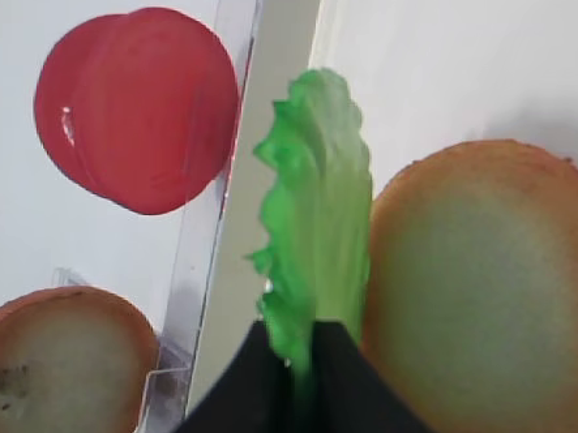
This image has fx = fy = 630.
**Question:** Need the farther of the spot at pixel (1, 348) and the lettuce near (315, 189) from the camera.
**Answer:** the spot at pixel (1, 348)

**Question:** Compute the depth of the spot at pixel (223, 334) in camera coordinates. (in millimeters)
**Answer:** 274 mm

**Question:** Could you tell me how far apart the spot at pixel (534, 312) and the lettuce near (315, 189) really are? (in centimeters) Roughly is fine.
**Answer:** 7 cm

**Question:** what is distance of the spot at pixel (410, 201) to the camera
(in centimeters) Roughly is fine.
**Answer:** 19 cm

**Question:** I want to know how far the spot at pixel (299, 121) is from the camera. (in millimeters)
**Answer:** 121 mm

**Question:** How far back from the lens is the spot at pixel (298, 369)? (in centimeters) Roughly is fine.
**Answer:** 10 cm

